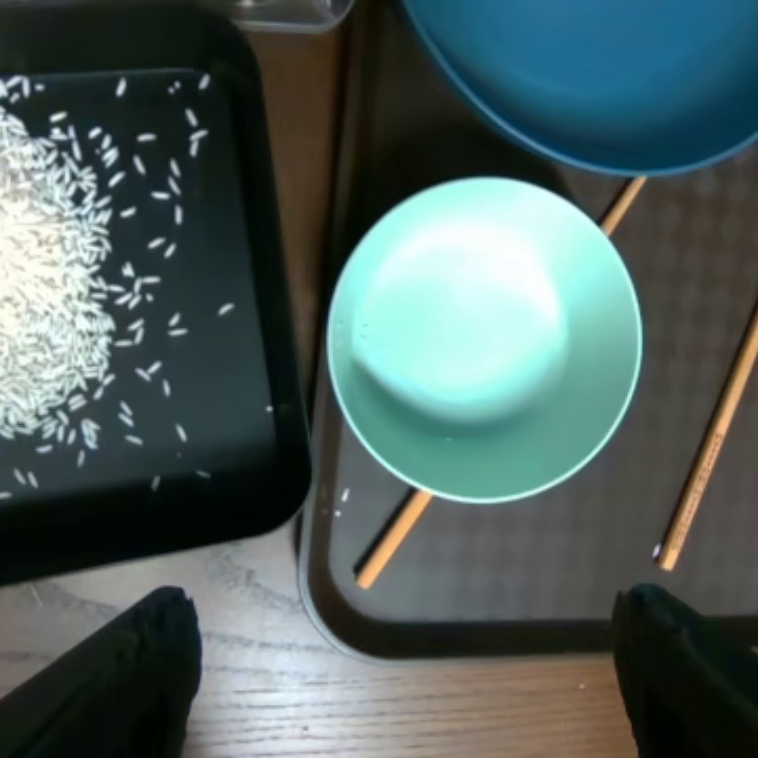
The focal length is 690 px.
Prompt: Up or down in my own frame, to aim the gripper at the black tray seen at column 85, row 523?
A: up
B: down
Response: B: down

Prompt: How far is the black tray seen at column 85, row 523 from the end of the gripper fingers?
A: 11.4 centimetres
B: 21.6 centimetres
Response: B: 21.6 centimetres

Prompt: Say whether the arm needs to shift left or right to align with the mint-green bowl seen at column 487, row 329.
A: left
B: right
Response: B: right

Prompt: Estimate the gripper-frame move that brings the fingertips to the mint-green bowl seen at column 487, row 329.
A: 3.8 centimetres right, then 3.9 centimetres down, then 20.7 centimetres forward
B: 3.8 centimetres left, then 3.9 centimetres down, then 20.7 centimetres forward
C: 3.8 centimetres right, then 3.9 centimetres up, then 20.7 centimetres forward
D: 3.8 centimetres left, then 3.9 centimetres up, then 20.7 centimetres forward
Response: A: 3.8 centimetres right, then 3.9 centimetres down, then 20.7 centimetres forward

